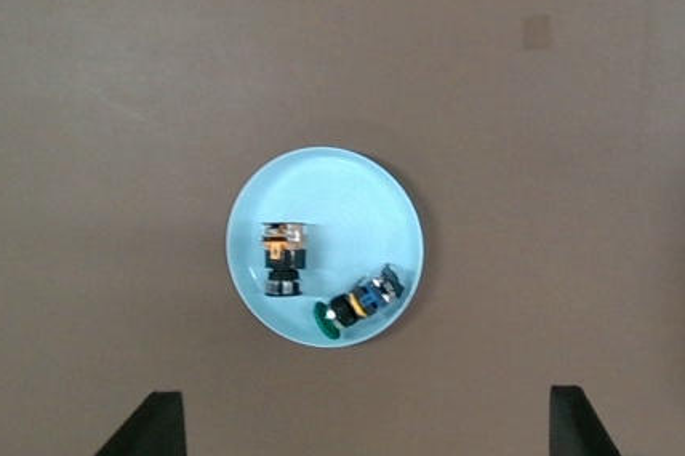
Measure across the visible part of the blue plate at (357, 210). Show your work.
True size ≈ 18.5 cm
Opposite edges: (226, 247), (423, 247)
Size in the image = 423 − 226 = 197 px
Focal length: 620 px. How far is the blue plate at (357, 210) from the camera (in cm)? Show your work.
Depth = focal length × true size / size in the image = 620 × 18.5 / 197 = 58.2 cm
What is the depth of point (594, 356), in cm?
54.9
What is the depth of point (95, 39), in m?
0.61
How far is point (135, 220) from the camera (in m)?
0.61
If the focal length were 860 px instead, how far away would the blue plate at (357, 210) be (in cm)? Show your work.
Depth = focal length × true size / size in the image = 860 × 18.5 / 197 = 80.8 cm
